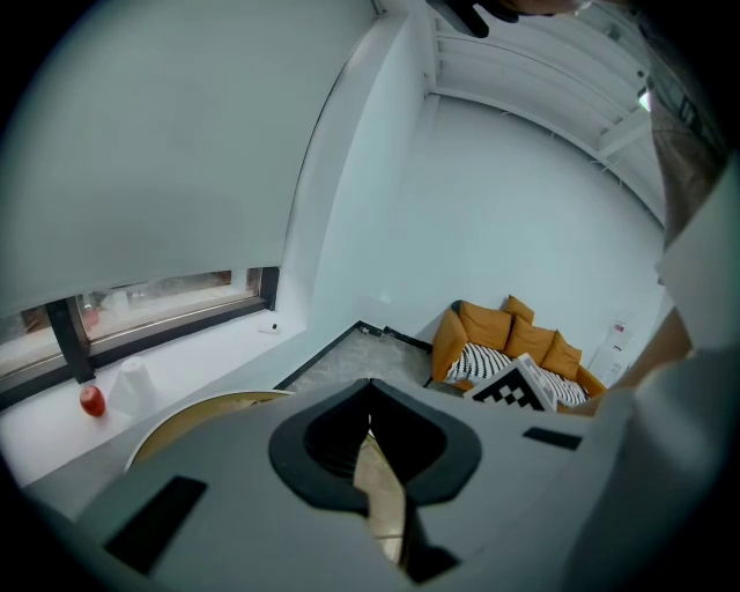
The camera sees the spot at (512, 206) at a depth of 4 ft.
The spot at (347, 309) lies at roughly 4 ft from the camera.
The distance from the camera to the spot at (439, 254) is 5 ft.
Looking at the spot at (276, 356) and the spot at (234, 357), the one further back is the spot at (276, 356).
In this image, the depth of the spot at (414, 278) is roughly 5 ft.
